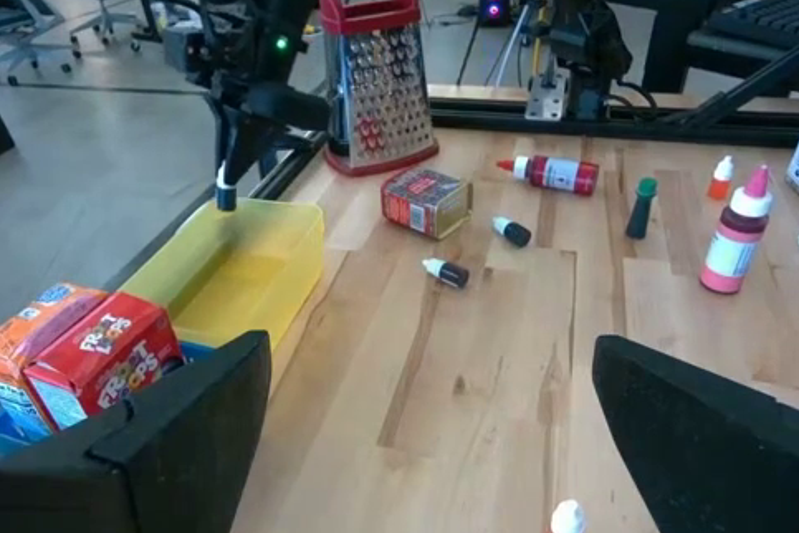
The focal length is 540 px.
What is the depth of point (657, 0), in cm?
70.3
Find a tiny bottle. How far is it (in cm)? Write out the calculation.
Pixel: (746, 216)
Edge pixels: (715, 290), (765, 165)
Apparent size = √((765 - 715)² + (290 - 165)²) = 135 px
True size ≈ 10.0 cm
Depth = focal length × true size / apparent size = 540 × 10.0 / 135 = 40.0 cm
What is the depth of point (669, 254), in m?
0.46
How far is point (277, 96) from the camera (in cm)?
41.0
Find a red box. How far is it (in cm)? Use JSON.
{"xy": [110, 356], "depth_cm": 30.3}
